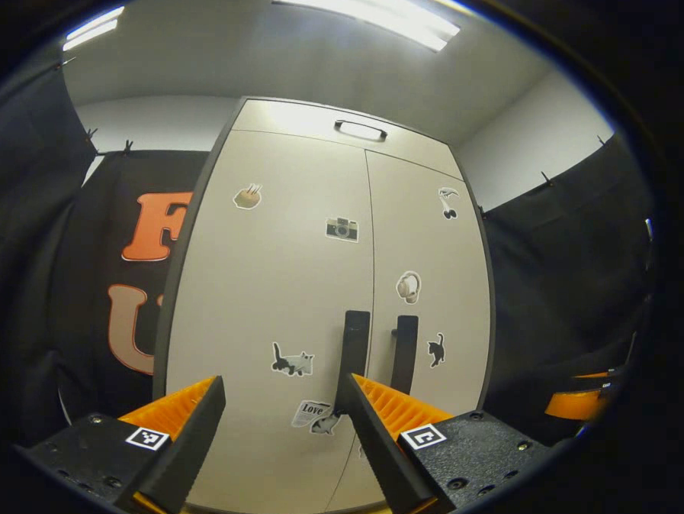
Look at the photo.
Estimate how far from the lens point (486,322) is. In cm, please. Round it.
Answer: Point (486,322) sits about 37 centimeters away.
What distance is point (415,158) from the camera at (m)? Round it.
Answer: Around 0.47 meters.
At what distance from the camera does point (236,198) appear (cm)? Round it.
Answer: Roughly 31 centimeters.
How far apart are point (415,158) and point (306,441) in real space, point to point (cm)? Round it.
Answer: It comes to 59 centimeters.
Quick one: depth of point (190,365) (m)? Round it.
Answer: It's roughly 0.21 meters from the lens.
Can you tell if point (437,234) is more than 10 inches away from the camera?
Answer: yes
